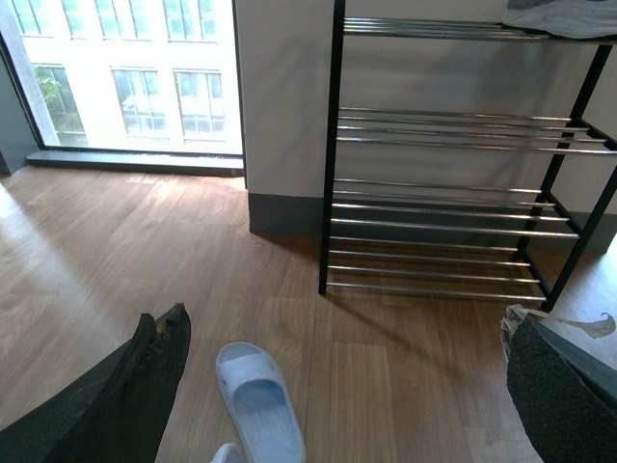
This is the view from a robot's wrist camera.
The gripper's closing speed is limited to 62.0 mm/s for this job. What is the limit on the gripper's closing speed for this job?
The gripper's closing speed is limited to 62.0 mm/s.
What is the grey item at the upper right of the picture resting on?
It is resting on the top level of the metal rack.
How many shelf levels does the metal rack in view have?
Four
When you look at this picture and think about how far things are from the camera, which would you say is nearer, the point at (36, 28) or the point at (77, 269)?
point at (77, 269)
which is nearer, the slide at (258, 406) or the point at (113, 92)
slide at (258, 406)
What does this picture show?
It shows a room with a wood-look floor, pale slippers on the floor, a black-framed metal rack by the wall and a window looking out on a building, with dark gripper fingers at the edges.
